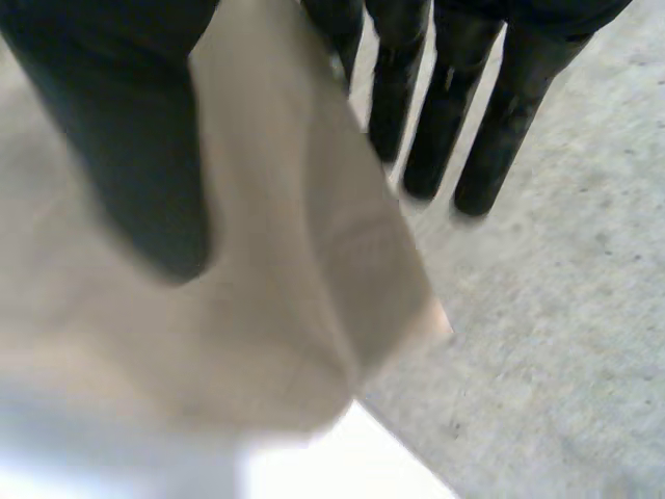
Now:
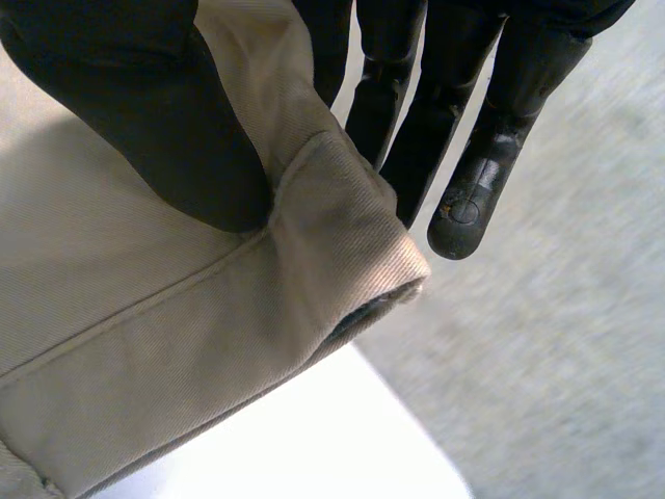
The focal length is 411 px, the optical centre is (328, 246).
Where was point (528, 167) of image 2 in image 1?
[659, 253]
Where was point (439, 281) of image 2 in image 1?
[583, 416]
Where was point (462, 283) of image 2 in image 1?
[619, 415]
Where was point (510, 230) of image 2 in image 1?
[663, 334]
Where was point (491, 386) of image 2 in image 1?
out of view
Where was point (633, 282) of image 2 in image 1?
out of view
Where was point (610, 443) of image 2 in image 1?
out of view
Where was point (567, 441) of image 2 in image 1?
out of view
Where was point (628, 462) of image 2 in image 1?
out of view
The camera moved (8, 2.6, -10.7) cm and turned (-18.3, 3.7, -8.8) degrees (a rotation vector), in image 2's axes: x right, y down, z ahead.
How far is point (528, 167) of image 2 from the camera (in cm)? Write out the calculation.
Same point in image 1: (659, 253)
Lens distortion: small
With the camera's turn undone = (659, 253) rotated by (18.3, -3.7, 8.8) degrees = (630, 170)
Shift in x = 630 - 528 = 102 px
Pixels from centre = 630 - 328 = 302 px
Depth = (focal length × move right - pixels from centre × move ahead) / shift = (411 × 8 - 302 × (-10.7)) / 102 = (3288 - (-3231.4)) / 102 = 6519.4 / 102 = 63.9 cm
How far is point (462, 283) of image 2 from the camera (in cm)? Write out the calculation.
Same point in image 1: (619, 415)
Lens distortion: small
With the camera's turn undone = (619, 415) rotated by (18.3, -3.7, 8.8) degrees = (543, 307)
Shift in x = 543 - 462 = 81 px
Pixels from centre = 543 - 328 = 215 px
Depth = (focal length × move right - pixels from centre × move ahead) / shift = (411 × 8 - 215 × (-10.7)) / 81 = (3288 - (-2300.5)) / 81 = 5588.5 / 81 = 69.0 cm
